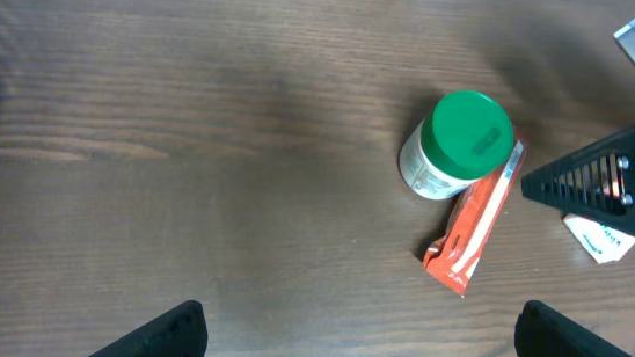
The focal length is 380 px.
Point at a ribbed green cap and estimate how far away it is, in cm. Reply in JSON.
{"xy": [467, 137], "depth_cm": 27.5}
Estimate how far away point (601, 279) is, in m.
0.358
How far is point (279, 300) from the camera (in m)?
0.294
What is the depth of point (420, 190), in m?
0.332
